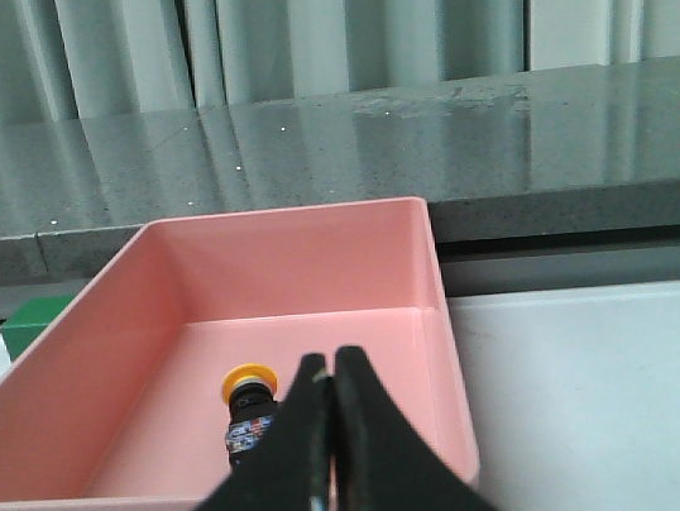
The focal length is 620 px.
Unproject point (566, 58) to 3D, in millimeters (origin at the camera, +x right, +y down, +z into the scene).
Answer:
(395, -343, 1085)

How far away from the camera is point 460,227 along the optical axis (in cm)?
52.6

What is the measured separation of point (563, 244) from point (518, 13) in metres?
0.67

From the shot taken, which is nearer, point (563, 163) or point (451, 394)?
point (451, 394)

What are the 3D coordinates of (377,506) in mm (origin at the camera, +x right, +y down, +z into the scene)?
(4, 27, 68)

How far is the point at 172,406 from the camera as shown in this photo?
1.479ft

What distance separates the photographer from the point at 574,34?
106.6cm

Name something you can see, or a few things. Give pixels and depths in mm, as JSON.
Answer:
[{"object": "pink bin", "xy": [453, 369], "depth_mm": 297}]

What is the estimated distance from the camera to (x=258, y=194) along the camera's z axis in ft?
1.96

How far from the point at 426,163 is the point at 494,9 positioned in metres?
0.59

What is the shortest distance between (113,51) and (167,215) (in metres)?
0.72

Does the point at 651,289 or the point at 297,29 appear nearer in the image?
the point at 651,289

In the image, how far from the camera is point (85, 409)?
394 millimetres

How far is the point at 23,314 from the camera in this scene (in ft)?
1.70

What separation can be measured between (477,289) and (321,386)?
484 millimetres

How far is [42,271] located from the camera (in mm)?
566

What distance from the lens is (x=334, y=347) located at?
499 millimetres

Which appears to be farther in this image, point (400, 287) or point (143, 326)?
point (400, 287)
